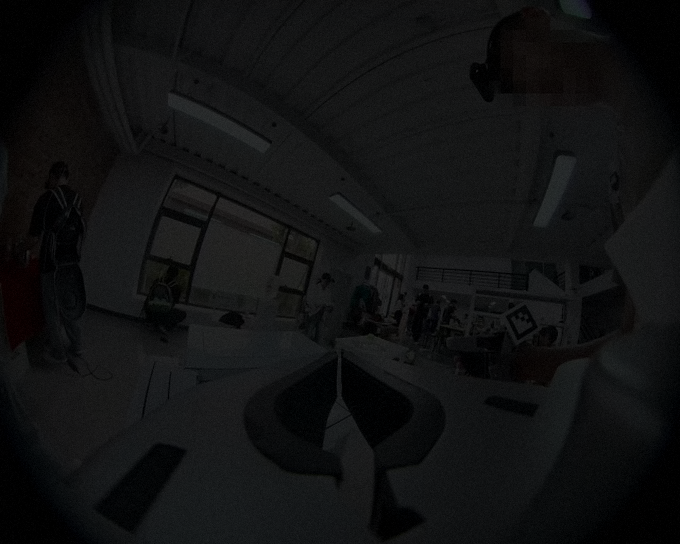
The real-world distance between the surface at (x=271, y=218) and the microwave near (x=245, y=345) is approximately 353 centimeters.
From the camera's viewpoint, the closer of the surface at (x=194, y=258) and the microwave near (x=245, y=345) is the microwave near (x=245, y=345).
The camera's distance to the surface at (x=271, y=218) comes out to 336 centimeters.
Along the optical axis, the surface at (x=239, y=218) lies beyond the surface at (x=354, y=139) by 142 centimeters.
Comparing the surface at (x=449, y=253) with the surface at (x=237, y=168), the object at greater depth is the surface at (x=449, y=253).
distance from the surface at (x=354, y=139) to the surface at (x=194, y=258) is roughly 314 centimeters
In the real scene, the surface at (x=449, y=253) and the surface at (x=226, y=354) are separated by 394 centimeters, point to point.
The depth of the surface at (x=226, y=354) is 33 centimeters.
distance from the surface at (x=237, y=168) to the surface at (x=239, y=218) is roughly 102 centimeters
